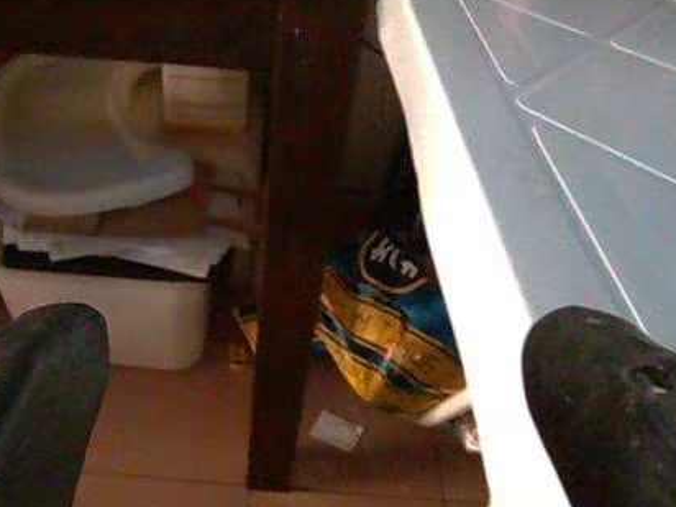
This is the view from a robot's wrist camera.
Between the spot at pixel (614, 174) and the spot at pixel (61, 156), which is nearer the lens?

Closer: the spot at pixel (614, 174)

Estimate the distance from the camera to the spot at pixel (302, 461).

About 88.9 centimeters from the camera.

what depth is the spot at pixel (107, 179) at

I'd estimate 87.1 centimeters.

What is the depth separation between the spot at pixel (673, 489) and the spot at pixel (351, 332), the farther of the two?

Depth difference is 83.1 centimeters.

Check whether the distance from the camera to the spot at pixel (299, 466) is below 50 centimeters.

no

